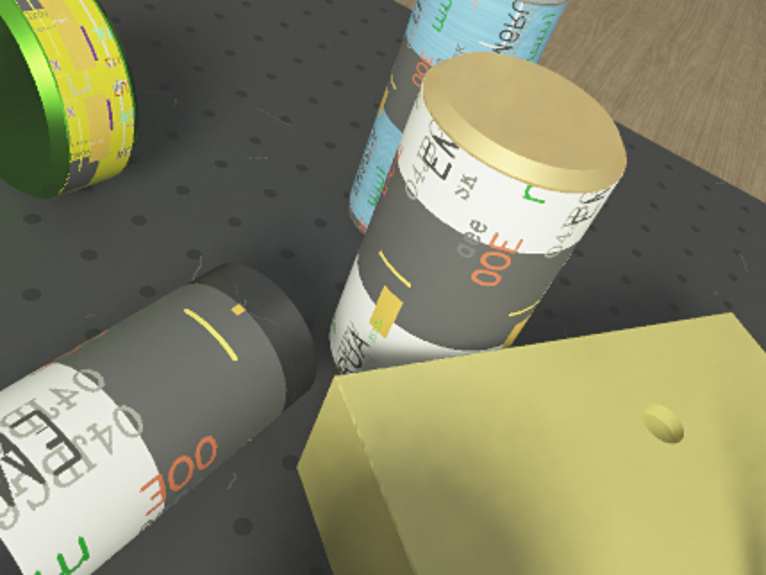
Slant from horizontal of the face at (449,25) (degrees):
90 degrees
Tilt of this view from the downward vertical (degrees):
46 degrees
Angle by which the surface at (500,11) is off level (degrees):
90 degrees
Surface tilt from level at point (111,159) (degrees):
76 degrees
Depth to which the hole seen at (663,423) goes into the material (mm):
6 millimetres
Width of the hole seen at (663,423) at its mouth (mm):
15 millimetres
